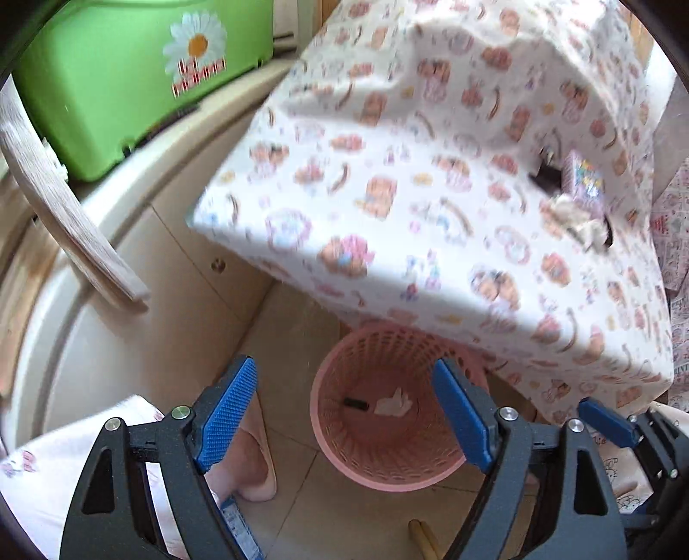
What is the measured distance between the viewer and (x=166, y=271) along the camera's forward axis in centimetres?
27.2

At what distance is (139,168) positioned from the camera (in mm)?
191

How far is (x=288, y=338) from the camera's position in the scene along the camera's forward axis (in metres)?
0.572

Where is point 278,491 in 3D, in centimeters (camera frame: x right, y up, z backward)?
(-13.2, -42.0, -41.3)

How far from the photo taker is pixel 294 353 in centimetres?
55.7

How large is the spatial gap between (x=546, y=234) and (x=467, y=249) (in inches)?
3.84

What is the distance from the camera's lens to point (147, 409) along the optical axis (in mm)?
192

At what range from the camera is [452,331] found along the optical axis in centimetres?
17.8

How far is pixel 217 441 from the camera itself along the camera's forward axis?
67mm

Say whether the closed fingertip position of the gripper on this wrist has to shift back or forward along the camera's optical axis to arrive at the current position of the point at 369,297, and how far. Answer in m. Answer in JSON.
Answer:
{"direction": "forward", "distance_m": 0.041}

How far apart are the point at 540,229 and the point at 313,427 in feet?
1.077

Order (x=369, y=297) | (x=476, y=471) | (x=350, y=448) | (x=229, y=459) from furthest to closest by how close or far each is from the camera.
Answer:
1. (x=476, y=471)
2. (x=350, y=448)
3. (x=229, y=459)
4. (x=369, y=297)

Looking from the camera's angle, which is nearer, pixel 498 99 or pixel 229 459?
pixel 498 99

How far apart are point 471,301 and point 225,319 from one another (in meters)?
0.428

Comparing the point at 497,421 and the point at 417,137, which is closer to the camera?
the point at 497,421

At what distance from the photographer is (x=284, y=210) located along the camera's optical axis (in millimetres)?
179

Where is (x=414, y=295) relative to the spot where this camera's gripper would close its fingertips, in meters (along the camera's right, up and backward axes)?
(0.044, 0.030, -0.024)

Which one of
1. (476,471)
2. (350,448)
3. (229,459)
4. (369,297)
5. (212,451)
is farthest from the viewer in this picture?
(476,471)

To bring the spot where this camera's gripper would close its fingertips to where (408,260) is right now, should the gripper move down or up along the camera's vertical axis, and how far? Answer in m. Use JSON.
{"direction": "up", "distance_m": 0.051}

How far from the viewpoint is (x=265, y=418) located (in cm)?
48.9

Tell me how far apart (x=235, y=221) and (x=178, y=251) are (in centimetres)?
17.2

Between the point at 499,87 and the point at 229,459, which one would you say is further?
the point at 229,459

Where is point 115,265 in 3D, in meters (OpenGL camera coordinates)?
(-0.207, 0.020, -0.174)

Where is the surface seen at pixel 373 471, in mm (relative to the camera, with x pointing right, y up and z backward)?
(42, -257, -302)

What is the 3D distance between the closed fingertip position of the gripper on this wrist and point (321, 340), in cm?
45.0

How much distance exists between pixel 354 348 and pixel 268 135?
0.980ft

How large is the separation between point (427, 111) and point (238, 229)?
0.232 meters
